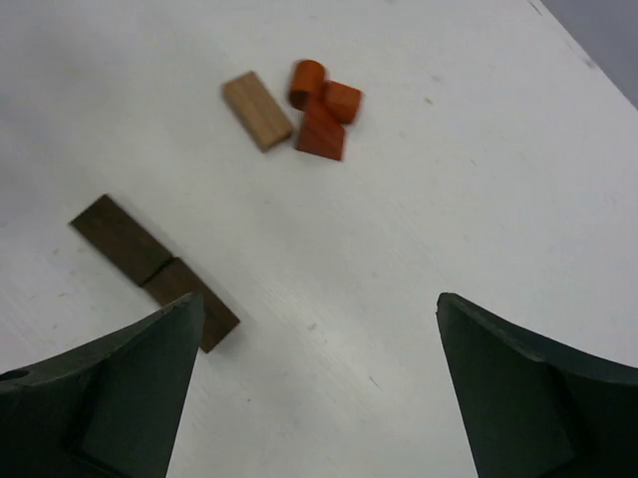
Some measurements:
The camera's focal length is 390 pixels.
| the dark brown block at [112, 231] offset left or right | left 12.9 cm |
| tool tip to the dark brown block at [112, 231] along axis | 7.5 cm |
